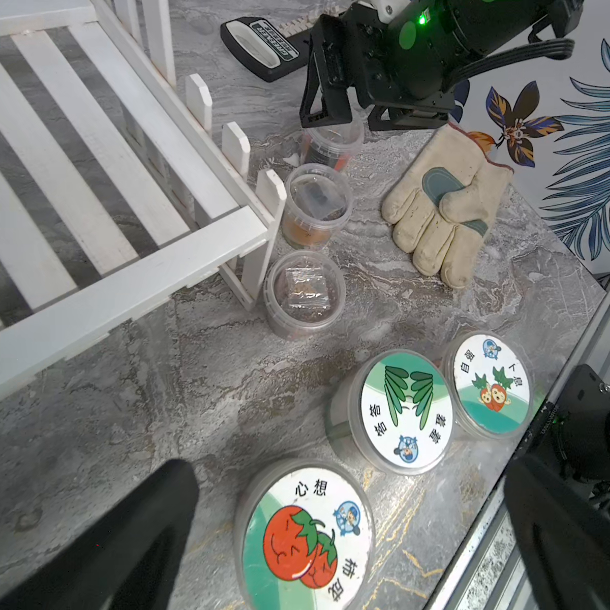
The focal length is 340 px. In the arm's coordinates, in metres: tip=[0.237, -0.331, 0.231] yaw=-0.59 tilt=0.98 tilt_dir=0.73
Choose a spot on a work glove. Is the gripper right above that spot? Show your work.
Work glove: at (441, 214)
Spot straight below the gripper: (277, 474)
Gap right in the image ≈ 0.194 m
Gap up in the image ≈ 0.277 m
Image right, in the arm's axes = (cos(yaw), sin(yaw)) = (cos(-0.59), sin(-0.59)) = (0.831, -0.556)
Image up, in the arm's axes = (-sin(yaw), cos(yaw)) = (0.556, 0.831)
Move = gap right × image right + gap up × image up = 0.194 × (0.831, -0.556) + 0.277 × (0.556, 0.831) = (0.315, 0.122) m
Target = tip + move = (0.237, -0.331) + (0.315, 0.122) = (0.552, -0.209) m
Distance to move = √(0.315² + 0.122²) = 0.338 m
Lined up (within 0.02 m)? 0.338 ≥ 0.02, so no
